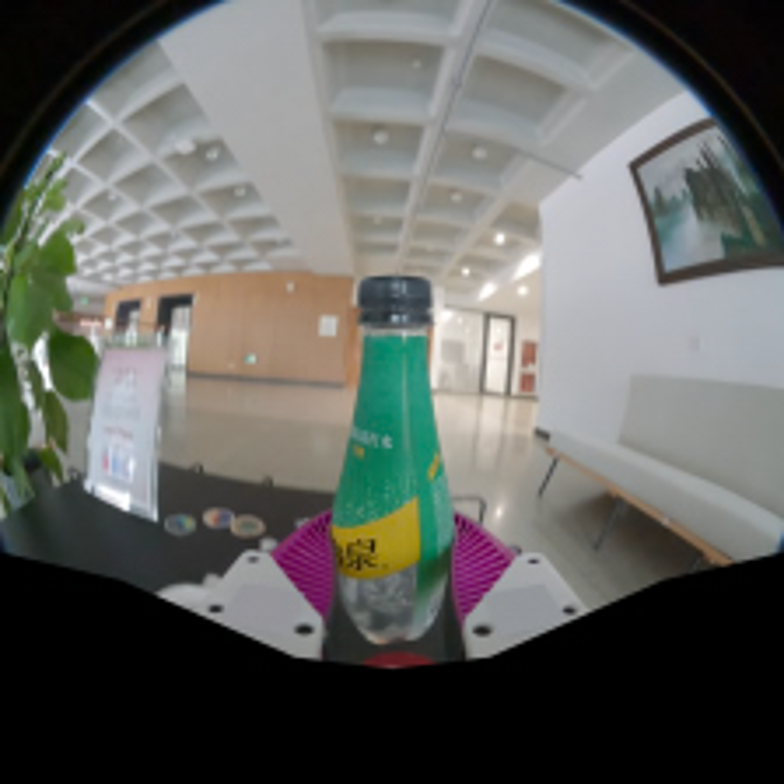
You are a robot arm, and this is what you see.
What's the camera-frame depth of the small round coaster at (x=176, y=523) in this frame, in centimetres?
39.6 cm, roughly.
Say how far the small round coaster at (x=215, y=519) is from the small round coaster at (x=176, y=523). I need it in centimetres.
I get 7.9 cm.
